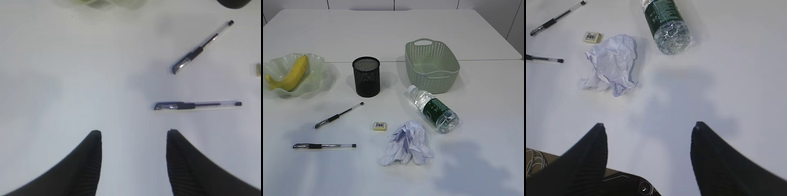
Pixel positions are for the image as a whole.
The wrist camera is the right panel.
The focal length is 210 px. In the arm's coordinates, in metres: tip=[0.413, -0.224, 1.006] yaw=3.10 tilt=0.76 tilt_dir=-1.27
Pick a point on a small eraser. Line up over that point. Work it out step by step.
Small eraser: at (592, 37)
Going straight down, the gripper lands at: (689, 138)
Offset right in the image ~ -0.186 m
Offset up in the image ~ 0.206 m
Image right, in the arm's axes = (cos(yaw), sin(yaw)) = (cos(3.10), sin(3.10)) = (-0.999, 0.042)
Image up, in the arm's axes = (-sin(yaw), cos(yaw)) = (-0.042, -0.999)
Move = offset right * image right + offset up * image up = -0.186 * (-0.999, 0.042) + 0.206 * (-0.042, -0.999) = (0.177, -0.214) m
Goal = tip + move = (0.413, -0.224) + (0.177, -0.214) = (0.590, -0.438) m
Distance to move = sqrt(0.177**2 + (-0.214)**2) = 0.278 m
Already lined up (within 0.02 m)? 0.278 >= 0.02, so no
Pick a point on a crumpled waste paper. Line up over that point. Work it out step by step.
Crumpled waste paper: at (613, 64)
Going straight down, the gripper lands at: (689, 138)
Offset right in the image ~ -0.113 m
Offset up in the image ~ 0.121 m
Image right, in the arm's axes = (cos(yaw), sin(yaw)) = (cos(3.10), sin(3.10)) = (-0.999, 0.042)
Image up, in the arm's axes = (-sin(yaw), cos(yaw)) = (-0.042, -0.999)
Move = offset right * image right + offset up * image up = -0.113 * (-0.999, 0.042) + 0.121 * (-0.042, -0.999) = (0.108, -0.126) m
Goal = tip + move = (0.413, -0.224) + (0.108, -0.126) = (0.521, -0.350) m
Distance to move = sqrt(0.108**2 + (-0.126)**2) = 0.166 m
Already lined up (within 0.02 m)? 0.166 >= 0.02, so no
